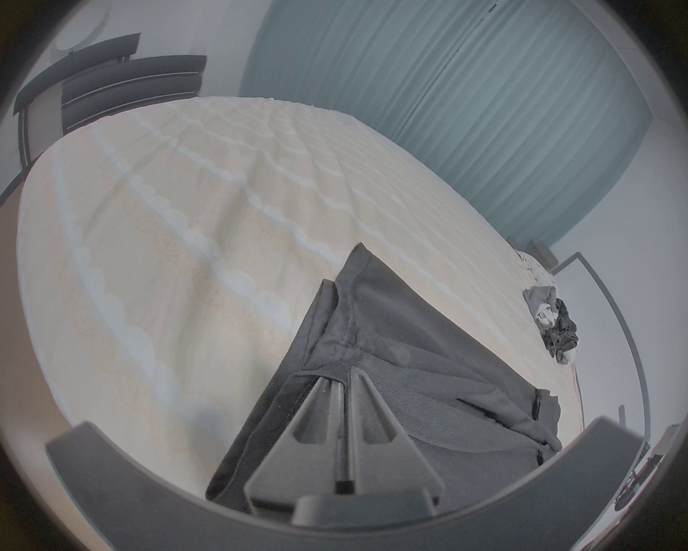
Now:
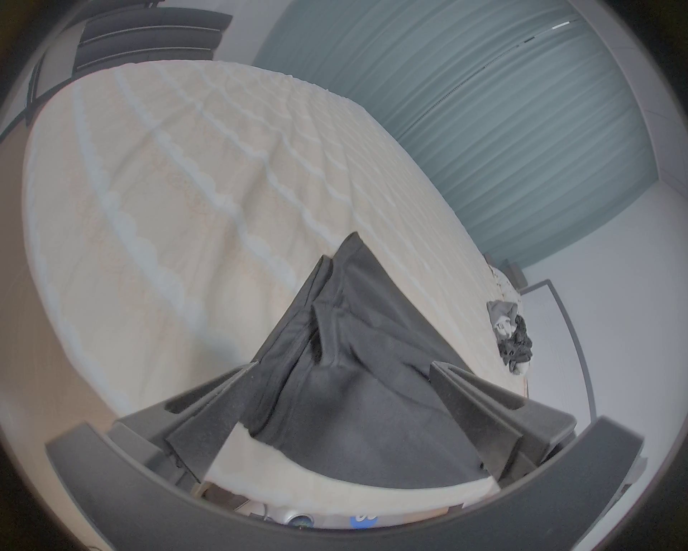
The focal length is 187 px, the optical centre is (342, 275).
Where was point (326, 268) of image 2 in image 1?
[329, 295]
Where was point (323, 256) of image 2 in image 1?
[323, 281]
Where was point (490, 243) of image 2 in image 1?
[510, 227]
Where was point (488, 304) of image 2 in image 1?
[524, 293]
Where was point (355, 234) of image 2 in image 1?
[360, 245]
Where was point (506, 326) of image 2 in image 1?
[547, 315]
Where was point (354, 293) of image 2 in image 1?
[369, 322]
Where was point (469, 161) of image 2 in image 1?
[471, 147]
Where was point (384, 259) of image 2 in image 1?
[403, 269]
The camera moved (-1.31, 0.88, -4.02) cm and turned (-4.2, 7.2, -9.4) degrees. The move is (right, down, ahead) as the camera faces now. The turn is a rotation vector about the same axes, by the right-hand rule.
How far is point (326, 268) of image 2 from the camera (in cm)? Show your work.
Match in image 1: (329, 295)
Lens distortion: small
Corrected for the turn = (329, 295) rotated by (4.2, -7.2, 9.4) degrees = (303, 277)
Parallax in x = 303 - 326 = -23 px
Pixels from centre = 303 - 342 = -39 px
Depth = (focal length * move right - pixels from centre * move ahead) / parallax = (187 * (-1.31) - (-39) * (-4.02)) / (-23) = (-244.97 - 156.78) / (-23) = -401.75 / (-23) = 17.5 cm
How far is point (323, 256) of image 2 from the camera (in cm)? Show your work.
Match in image 1: (323, 281)
Lens distortion: small
Corrected for the turn = (323, 281) rotated by (4.2, -7.2, 9.4) degrees = (299, 262)
Parallax in x = 299 - 323 = -24 px
Pixels from centre = 299 - 342 = -43 px
Depth = (focal length * move right - pixels from centre * move ahead) / parallax = (187 * (-1.31) - (-43) * (-4.02)) / (-24) = (-244.97 - 172.86) / (-24) = -417.83 / (-24) = 17.4 cm
